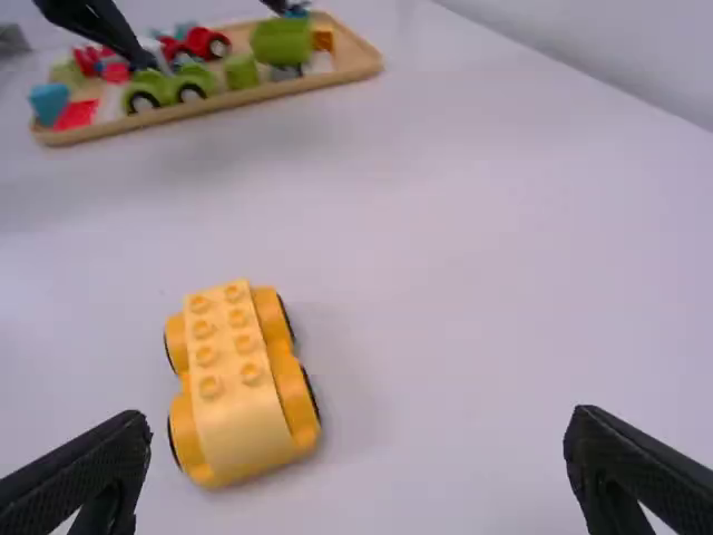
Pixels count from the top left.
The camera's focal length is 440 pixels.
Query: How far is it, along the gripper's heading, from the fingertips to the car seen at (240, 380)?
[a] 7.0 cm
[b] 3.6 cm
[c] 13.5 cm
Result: [a]
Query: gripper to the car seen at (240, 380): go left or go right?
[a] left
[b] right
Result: [a]
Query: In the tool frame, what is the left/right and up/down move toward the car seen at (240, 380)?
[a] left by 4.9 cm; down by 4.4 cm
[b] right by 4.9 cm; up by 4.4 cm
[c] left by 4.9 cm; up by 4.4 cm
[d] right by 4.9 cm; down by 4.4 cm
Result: [a]
